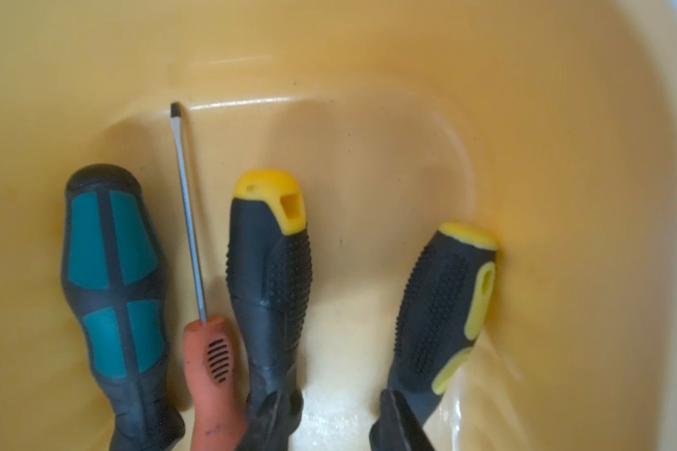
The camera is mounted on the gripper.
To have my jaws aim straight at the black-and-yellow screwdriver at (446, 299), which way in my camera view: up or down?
up
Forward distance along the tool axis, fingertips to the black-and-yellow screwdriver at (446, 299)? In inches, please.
0.4 inches
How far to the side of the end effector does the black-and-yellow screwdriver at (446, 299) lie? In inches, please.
right by 1.3 inches
